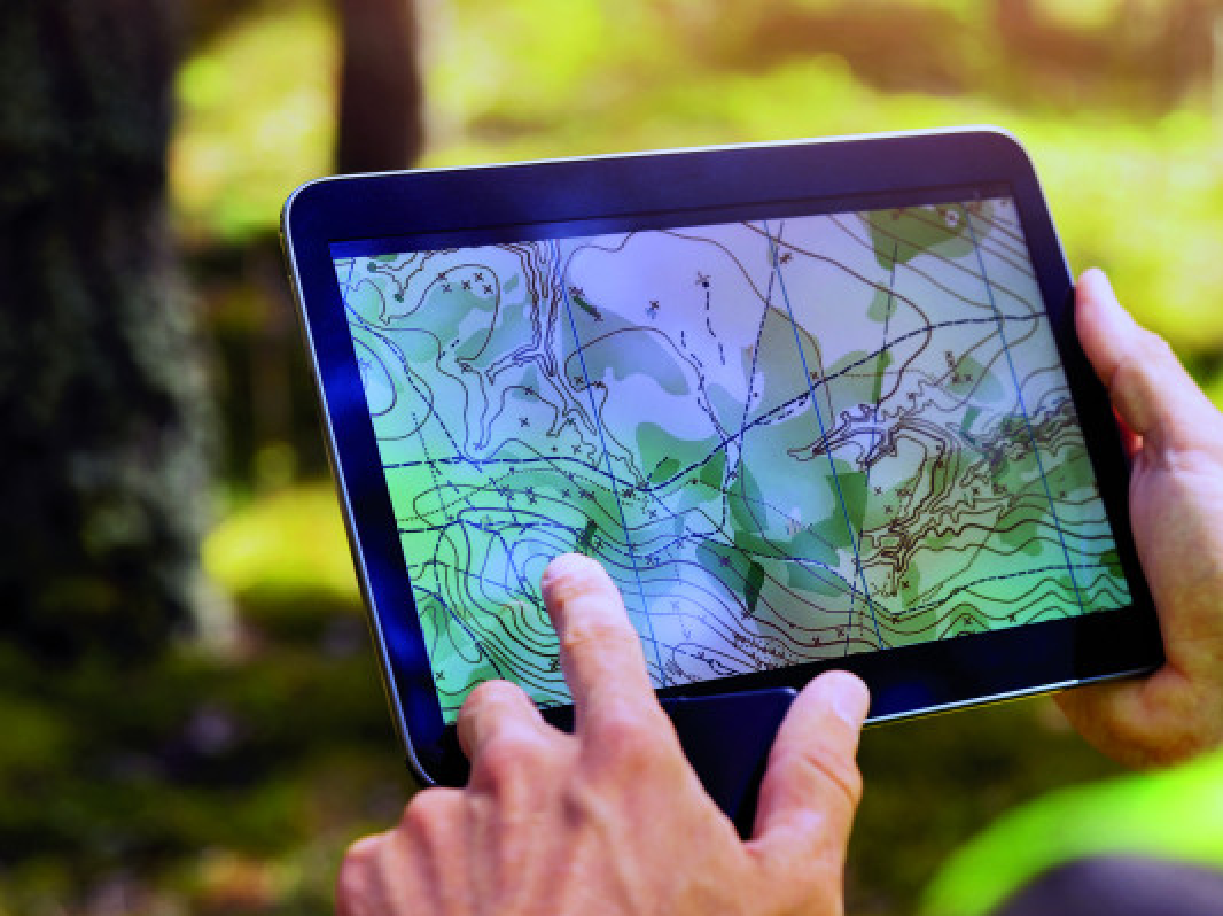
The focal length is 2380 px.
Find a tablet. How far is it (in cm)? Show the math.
Location: (723, 425)
Edge pixels: (317, 370), (1123, 474)
Span in pixels = sqrt((1123 - 317)**2 + (474 - 370)**2) = 813 px
True span ~ 26.5 cm
Depth = focal length * true span / span in pixels = 2380 * 26.5 / 813 = 77.6 cm
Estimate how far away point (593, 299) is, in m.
0.773
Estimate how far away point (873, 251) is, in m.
0.808
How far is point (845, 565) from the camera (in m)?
0.781
